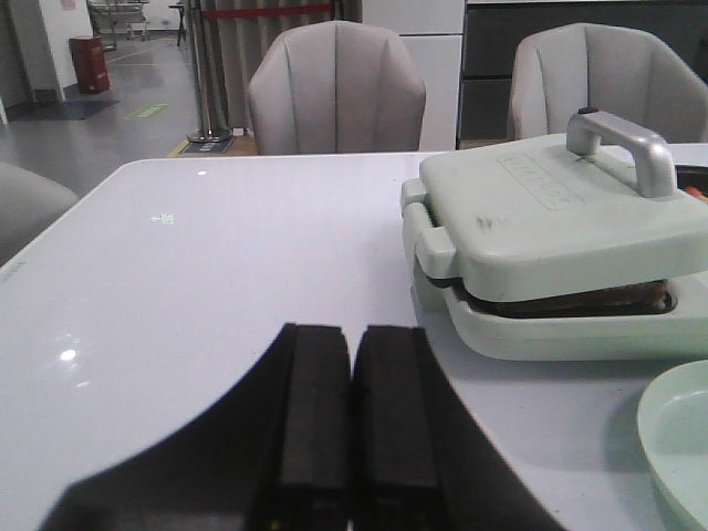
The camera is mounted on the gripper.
Question: Depth to the point at (475, 502), please. No need to be exact.
Answer: About 68 millimeters.

Question: How much distance separates the camera from the point at (580, 357)? No need to be exact.
Answer: About 364 millimeters.

Question: How far off is the point at (585, 205) from the point at (475, 502)? No need to be exact.
Answer: About 348 millimeters.

Question: What's the distance to the point at (193, 469) from the camera position? No need to be exact.
Answer: About 68 millimeters.

Question: depth from camera for the point at (266, 459)
No need to be exact.
Answer: About 71 millimeters.

Question: Guess how far the point at (585, 205) is from the lens. No need to be exact.
Answer: About 379 millimeters.

